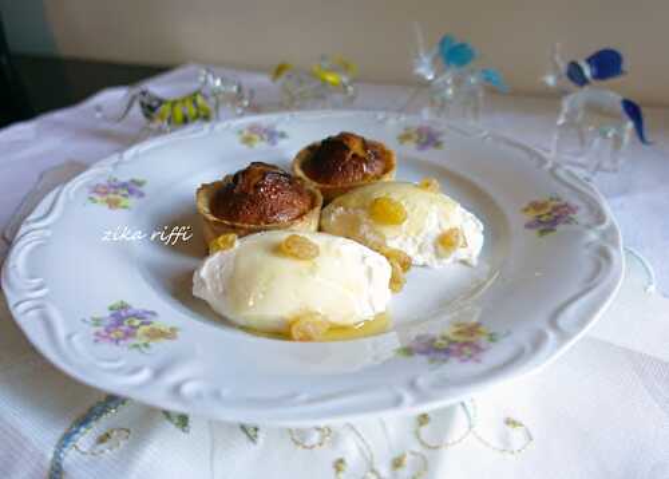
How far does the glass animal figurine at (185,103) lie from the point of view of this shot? Roughly 0.476 m
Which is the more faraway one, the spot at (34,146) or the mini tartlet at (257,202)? The spot at (34,146)
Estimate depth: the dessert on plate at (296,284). Roughly 0.320 m
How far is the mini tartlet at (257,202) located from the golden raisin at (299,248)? Roughly 0.047 m
